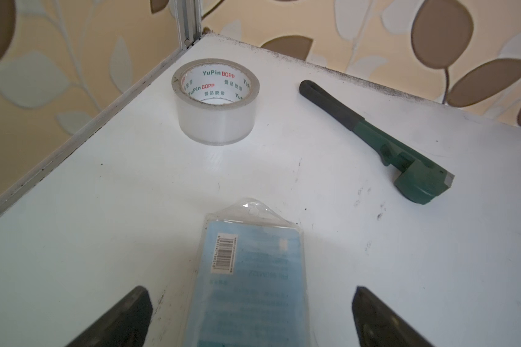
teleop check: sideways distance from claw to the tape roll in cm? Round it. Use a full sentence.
Taken left-right from the claw, the tape roll is located 5 centimetres left.

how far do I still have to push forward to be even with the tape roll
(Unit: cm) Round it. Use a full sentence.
The along-axis distance from the fingertips to the tape roll works out to 23 centimetres.

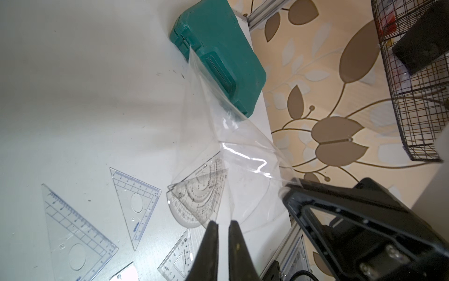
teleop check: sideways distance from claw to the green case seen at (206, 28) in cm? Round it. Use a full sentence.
Taken left-right from the claw, the green case is located 3 centimetres left.

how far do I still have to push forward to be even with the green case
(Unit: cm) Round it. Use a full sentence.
The along-axis distance from the fingertips to the green case works out to 32 centimetres.

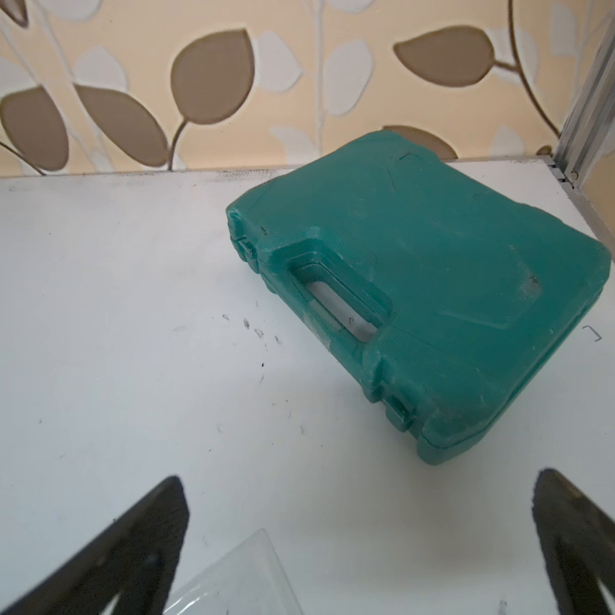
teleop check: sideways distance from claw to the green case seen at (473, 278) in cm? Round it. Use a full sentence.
Taken left-right from the claw, the green case is located 8 centimetres right.

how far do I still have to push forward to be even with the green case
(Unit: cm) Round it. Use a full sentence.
The along-axis distance from the fingertips to the green case works out to 15 centimetres.

